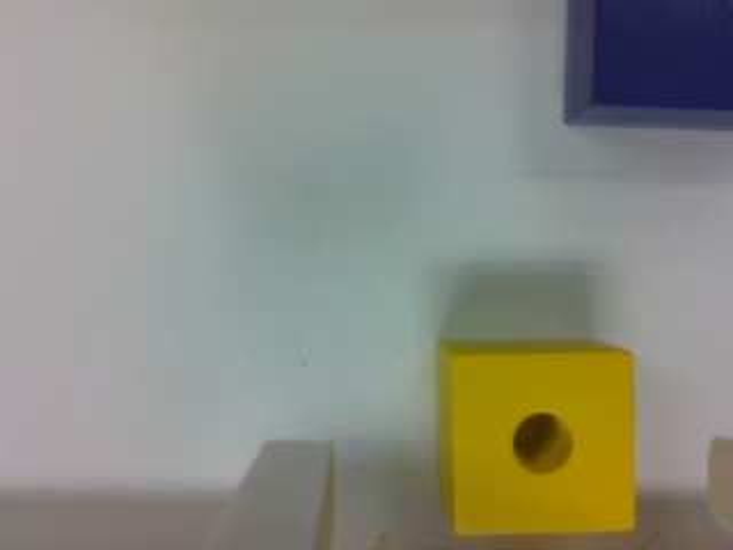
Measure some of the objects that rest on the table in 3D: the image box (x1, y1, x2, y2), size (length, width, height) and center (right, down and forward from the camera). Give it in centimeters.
yellow cube with hole: [438, 341, 635, 534], [5.2, 5.1, 3.1], [4.7, 4.4, 20.8] cm

